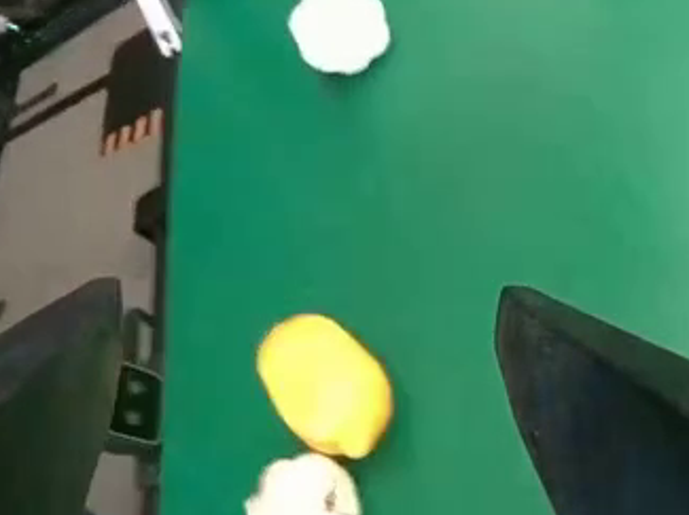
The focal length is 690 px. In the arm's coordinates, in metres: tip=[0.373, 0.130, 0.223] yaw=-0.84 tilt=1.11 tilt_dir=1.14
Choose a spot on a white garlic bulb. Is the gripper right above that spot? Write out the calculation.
White garlic bulb: at (304, 511)
Where the gripper would land: (657, 513)
Error right in the picture ≈ -0.127 m
Error up in the picture ≈ 0.009 m
Picture right, in the arm's axes = (cos(yaw), sin(yaw)) = (cos(-0.84), sin(-0.84)) = (0.667, -0.745)
Picture up, in the arm's axes = (-sin(yaw), cos(yaw)) = (0.745, 0.667)
Move = error right · picture right + error up · picture up = -0.127 · (0.667, -0.745) + 0.009 · (0.745, 0.667) = (-0.078, 0.101) m
Goal = tip + move = (0.373, 0.130) + (-0.078, 0.101) = (0.295, 0.231) m
Length of the move = √((-0.078)² + 0.101²) = 0.128 m
Lined up (within 0.02 m)? 0.128 ≥ 0.02, so no
